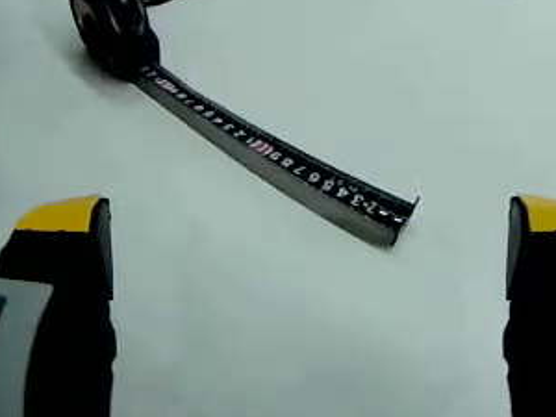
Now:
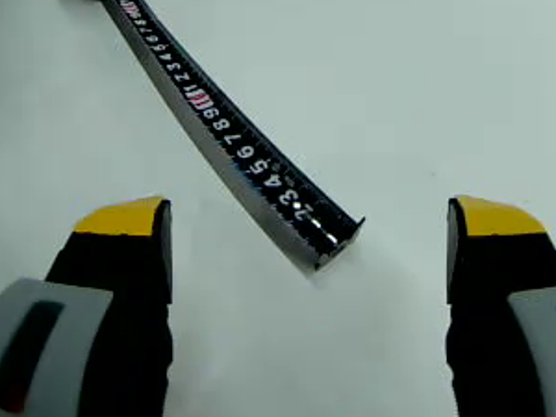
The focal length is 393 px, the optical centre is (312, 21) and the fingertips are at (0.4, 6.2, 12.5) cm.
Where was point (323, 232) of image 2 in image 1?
[391, 217]
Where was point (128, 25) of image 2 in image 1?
[170, 99]
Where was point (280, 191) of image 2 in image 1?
[350, 198]
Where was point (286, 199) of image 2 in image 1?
[356, 202]
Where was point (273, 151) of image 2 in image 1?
[334, 171]
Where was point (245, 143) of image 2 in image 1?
[311, 171]
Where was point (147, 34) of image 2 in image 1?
[192, 104]
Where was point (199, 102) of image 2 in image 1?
[263, 150]
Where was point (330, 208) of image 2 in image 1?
[389, 199]
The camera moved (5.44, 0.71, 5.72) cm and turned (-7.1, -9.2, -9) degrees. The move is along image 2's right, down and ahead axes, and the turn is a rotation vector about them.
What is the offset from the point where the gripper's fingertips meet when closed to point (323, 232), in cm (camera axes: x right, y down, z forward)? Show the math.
Match in image 1: (391, 217)
Lens distortion: significant, but it mostly cancels in the depth
Corrected for the turn = (391, 217) rotated by (7.1, 9.2, 9) degrees = (425, 180)
Disparity in x = 425 − 323 = 102 px
Pixels from centre = 425 − 312 = 113 px
Depth = (focal length × move right − pixels from centre × move ahead) ÷ disparity = (393 × 5.44 − 113 × 5.72) ÷ 102 = (2137.92 − 646.36) ÷ 102 = 1491.56 ÷ 102 = 14.6 cm
Right of the camera ≈ 0.5 cm
Down from the camera ≈ 8.7 cm
Offset = (right, down, depth) − fingertips = (0.5, 8.7, 14.6) − (0.4, 6.2, 12.5) = (0.1, 2.5, 2.1) cm
Between the fingers? no
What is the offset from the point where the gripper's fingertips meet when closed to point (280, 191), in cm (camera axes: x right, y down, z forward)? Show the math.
Match in image 1: (350, 198)
Lens distortion: significant, but it mostly cancels in the depth
Corrected for the turn = (350, 198) rotated by (7.1, 9.2, 9) degrees = (388, 154)
Disparity in x = 388 − 280 = 108 px
Pixels from centre = 388 − 312 = 76 px
Depth = (focal length × move right − pixels from centre × move ahead) ÷ disparity = (393 × 5.44 − 76 × 5.72) ÷ 108 = (2137.92 − 434.72) ÷ 108 = 1703.2 ÷ 108 = 15.8 cm
Right of the camera ≈ -1.4 cm
Down from the camera ≈ 7.3 cm
Offset = (right, down, depth) − fingertips = (-1.4, 7.3, 15.8) − (0.4, 6.2, 12.5) = (-1.8, 1.1, 3.3) cm
Between the fingers? no
